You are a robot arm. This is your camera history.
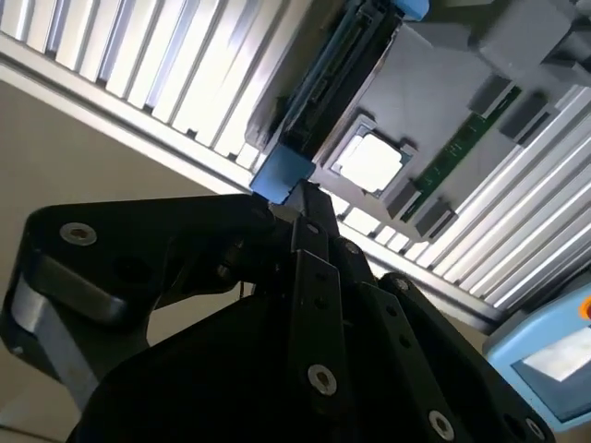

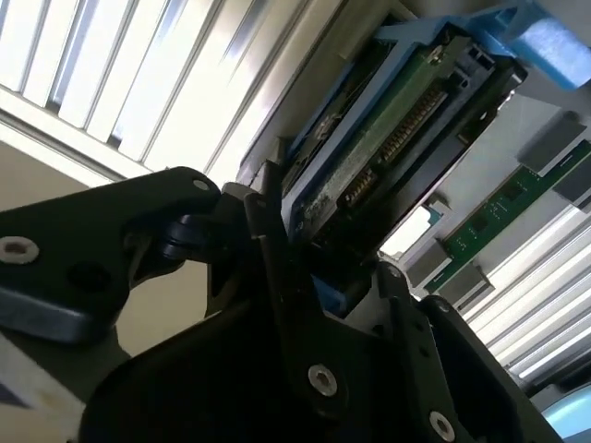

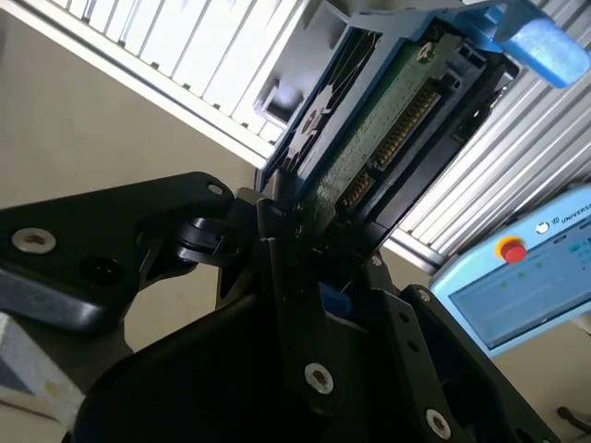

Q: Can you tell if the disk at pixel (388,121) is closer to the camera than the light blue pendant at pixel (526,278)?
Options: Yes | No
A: Yes
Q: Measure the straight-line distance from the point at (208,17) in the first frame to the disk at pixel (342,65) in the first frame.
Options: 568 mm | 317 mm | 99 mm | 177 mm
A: 177 mm
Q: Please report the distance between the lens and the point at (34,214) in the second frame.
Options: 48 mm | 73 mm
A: 73 mm
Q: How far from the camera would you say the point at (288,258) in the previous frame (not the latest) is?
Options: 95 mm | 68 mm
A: 95 mm
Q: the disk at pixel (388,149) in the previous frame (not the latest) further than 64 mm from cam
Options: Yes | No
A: Yes
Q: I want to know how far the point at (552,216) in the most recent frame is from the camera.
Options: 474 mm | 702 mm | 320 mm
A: 474 mm
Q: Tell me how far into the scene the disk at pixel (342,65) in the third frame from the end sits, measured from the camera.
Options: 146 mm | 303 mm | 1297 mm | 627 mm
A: 146 mm
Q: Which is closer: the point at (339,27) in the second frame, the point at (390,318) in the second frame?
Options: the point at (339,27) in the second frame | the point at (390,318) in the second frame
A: the point at (390,318) in the second frame
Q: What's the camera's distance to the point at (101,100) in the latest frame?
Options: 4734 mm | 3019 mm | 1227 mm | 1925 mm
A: 1227 mm
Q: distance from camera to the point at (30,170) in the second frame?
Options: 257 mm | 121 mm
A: 257 mm
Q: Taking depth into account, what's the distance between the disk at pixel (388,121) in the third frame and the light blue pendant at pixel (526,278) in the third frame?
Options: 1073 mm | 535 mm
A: 535 mm
